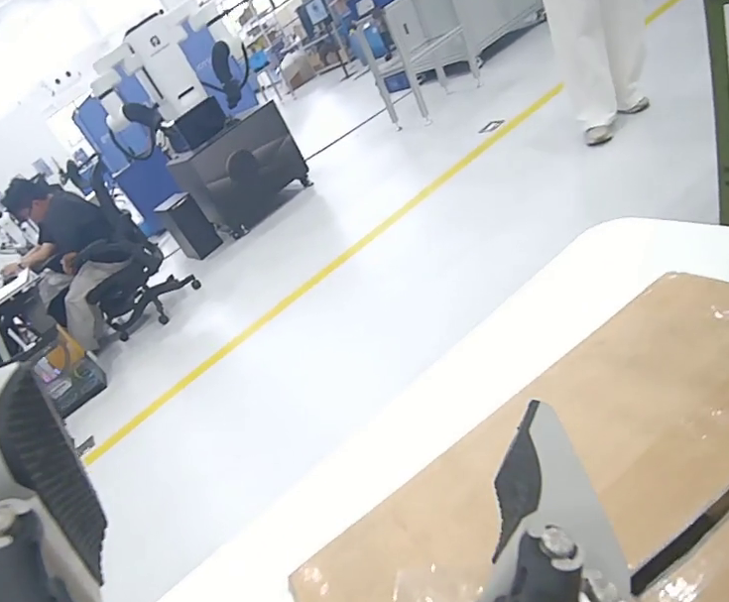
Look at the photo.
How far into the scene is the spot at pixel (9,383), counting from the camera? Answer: Somewhere near 3 in.
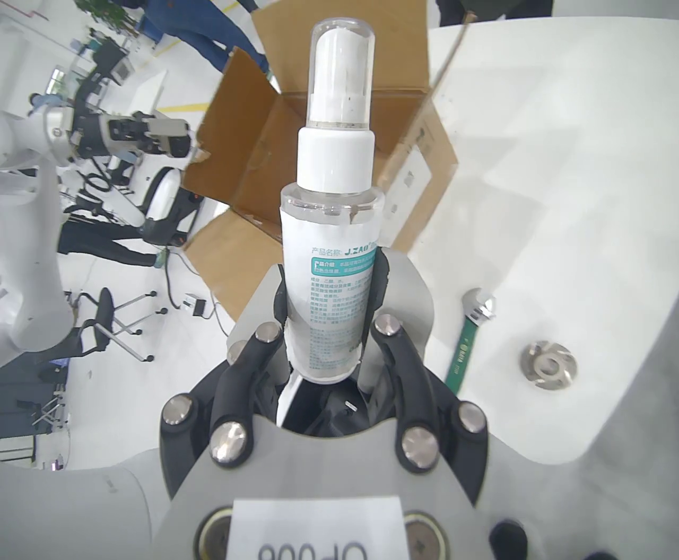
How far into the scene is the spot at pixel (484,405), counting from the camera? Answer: Somewhere near 12 in.
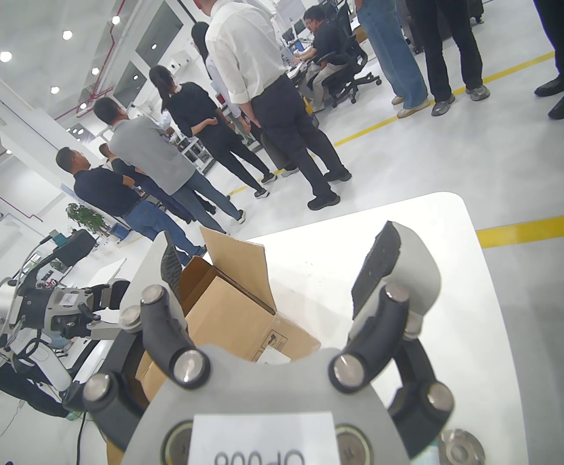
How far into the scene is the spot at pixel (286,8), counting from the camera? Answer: Somewhere near 154 in.
